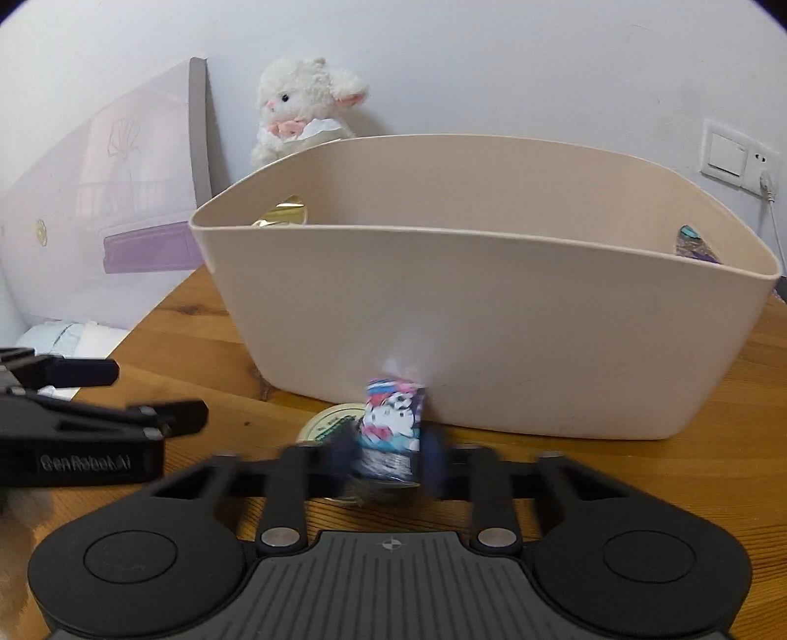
How wide does the hand have to open to take the blue cartoon box?
(a) 2 cm (b) 1 cm
=> a
Let me know the depth of the blue cartoon box.
(a) 13 cm (b) 22 cm (c) 37 cm (d) 63 cm
=> a
In this picture, how far from the camera is the beige plastic basket?
(a) 11 cm (b) 16 cm
=> a
